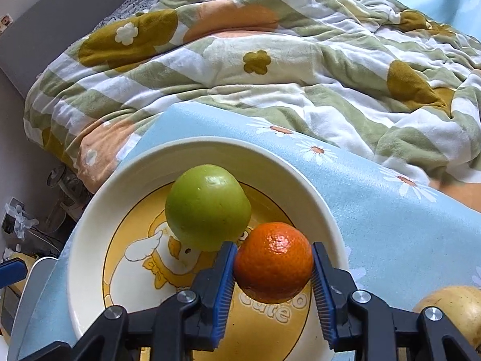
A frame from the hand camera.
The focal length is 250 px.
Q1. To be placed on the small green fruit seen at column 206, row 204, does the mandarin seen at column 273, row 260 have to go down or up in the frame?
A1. Up

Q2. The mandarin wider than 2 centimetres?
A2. Yes

